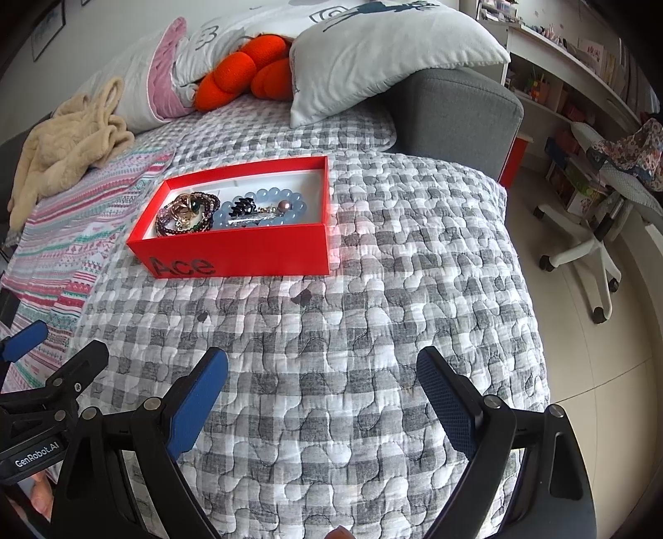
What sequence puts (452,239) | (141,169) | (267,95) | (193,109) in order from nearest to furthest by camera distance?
(452,239) < (141,169) < (267,95) < (193,109)

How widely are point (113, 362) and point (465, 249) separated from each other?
353mm

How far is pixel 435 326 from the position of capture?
17.9cm

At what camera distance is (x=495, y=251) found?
8.50 inches

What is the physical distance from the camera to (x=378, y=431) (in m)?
0.14

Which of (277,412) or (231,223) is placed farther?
(231,223)

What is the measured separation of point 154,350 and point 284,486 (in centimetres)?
15.0

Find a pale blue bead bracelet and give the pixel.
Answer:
[265,207]

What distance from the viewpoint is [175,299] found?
207mm

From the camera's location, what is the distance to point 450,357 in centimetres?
16.4

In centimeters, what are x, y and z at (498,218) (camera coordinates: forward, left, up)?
(25.6, -21.8, 7.6)

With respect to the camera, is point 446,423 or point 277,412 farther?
point 277,412

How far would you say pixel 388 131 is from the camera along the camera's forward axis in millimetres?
388

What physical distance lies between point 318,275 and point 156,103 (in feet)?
2.84

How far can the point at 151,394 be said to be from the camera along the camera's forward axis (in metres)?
0.15

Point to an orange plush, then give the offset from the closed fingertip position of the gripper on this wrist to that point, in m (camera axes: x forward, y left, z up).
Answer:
[244,70], offset (0.362, 0.216, 0.604)

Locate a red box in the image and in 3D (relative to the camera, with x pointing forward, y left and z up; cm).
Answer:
[248, 253], at (18.9, 5.8, 2.1)

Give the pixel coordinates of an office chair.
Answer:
(588, 244)

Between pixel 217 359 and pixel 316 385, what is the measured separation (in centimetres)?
8.4

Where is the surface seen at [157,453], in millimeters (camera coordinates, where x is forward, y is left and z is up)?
(44, 44, -45)

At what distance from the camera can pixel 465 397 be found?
69mm
